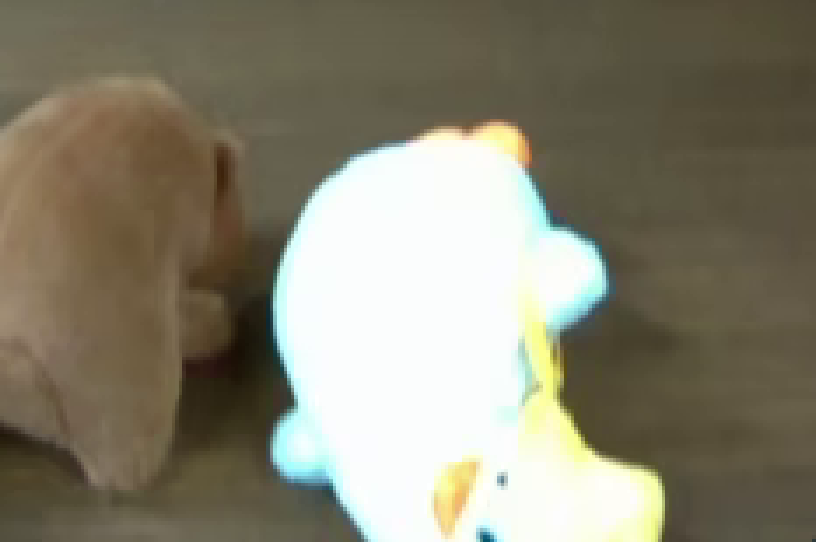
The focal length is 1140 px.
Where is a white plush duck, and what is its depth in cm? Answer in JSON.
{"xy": [432, 284], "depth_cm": 27.4}
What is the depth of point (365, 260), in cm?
28.5
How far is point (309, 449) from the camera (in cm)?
29.6
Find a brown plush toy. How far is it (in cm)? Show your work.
Pixel: (75, 257)
Edge pixels: (1, 422), (178, 96)
Apparent size = √((178 − 1)² + (422 − 96)²) = 371 px
Real size ≈ 9.9 cm
Depth = focal length × real size ÷ apparent size = 1140 × 9.9 ÷ 371 = 30.4 cm
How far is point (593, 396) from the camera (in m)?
0.322
